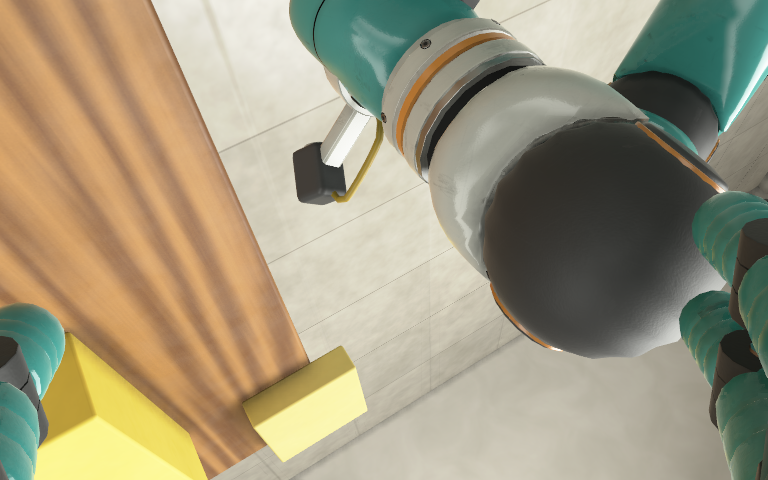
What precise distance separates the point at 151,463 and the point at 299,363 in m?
0.365

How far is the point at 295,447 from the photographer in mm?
1278

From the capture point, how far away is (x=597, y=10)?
213.8cm

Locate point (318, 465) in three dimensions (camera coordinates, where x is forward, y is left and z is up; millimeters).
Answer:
(4081, 451, -1554)

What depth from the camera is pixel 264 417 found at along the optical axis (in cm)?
110.3

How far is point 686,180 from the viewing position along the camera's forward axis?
0.154 m

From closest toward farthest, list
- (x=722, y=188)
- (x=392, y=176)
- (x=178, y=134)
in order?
(x=722, y=188)
(x=178, y=134)
(x=392, y=176)

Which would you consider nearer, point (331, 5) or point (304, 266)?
point (331, 5)

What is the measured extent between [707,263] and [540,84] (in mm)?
69

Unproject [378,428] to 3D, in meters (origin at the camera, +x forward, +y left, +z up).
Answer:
(4.195, 0.039, -1.335)

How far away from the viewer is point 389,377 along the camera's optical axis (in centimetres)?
367.3

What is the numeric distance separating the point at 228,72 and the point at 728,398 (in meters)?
1.539

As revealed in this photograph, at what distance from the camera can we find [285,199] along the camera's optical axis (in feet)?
6.445

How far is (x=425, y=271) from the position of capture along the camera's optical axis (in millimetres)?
2895

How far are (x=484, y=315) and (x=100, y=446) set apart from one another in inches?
127.44

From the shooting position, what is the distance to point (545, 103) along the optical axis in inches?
6.96

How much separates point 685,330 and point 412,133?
0.108 metres

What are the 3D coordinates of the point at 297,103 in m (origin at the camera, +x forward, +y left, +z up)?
(1.696, 0.248, 0.391)

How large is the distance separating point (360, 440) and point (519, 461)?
1.096 meters

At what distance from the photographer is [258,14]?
1431 millimetres

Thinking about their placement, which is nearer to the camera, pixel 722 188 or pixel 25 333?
pixel 25 333

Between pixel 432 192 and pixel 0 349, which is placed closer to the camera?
pixel 0 349

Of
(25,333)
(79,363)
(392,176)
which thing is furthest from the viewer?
(392,176)
